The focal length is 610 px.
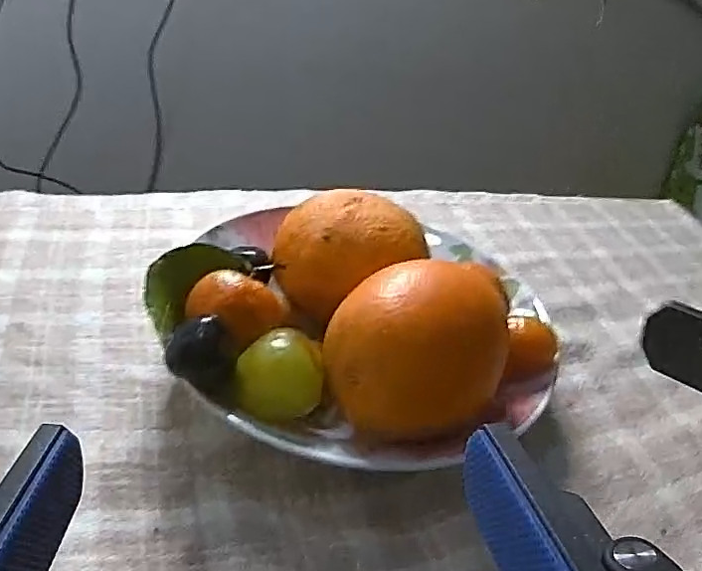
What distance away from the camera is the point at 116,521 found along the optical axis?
0.634 ft

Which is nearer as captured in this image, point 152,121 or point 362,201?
point 362,201

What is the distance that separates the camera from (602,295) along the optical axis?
375 millimetres

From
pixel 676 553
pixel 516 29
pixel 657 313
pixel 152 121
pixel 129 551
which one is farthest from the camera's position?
pixel 516 29

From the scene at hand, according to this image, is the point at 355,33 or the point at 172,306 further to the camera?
the point at 355,33

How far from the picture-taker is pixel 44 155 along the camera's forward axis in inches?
23.36

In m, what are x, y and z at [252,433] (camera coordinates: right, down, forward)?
(-0.033, 0.050, 0.200)

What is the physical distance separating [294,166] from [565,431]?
20.72 inches

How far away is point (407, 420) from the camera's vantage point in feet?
0.667

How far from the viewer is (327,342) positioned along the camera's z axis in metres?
0.218

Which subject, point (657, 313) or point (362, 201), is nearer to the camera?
point (657, 313)

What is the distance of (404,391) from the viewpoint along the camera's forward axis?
0.200 meters

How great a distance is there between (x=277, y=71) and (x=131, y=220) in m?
0.351

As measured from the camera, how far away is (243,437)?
0.784 feet

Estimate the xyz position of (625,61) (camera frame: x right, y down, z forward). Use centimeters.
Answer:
(40.8, -31.8, 78.5)

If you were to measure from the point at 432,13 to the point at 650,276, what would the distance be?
0.416 meters

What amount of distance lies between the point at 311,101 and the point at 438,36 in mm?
172

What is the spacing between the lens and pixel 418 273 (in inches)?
8.54

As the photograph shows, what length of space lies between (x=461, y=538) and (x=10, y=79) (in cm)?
59.0

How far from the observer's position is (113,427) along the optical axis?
0.229 meters

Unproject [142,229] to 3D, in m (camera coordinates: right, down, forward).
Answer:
(-0.125, -0.034, 0.352)

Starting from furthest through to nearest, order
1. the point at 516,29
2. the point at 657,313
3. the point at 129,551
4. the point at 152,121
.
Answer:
the point at 516,29, the point at 152,121, the point at 129,551, the point at 657,313

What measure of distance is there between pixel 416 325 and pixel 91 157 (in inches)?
21.38
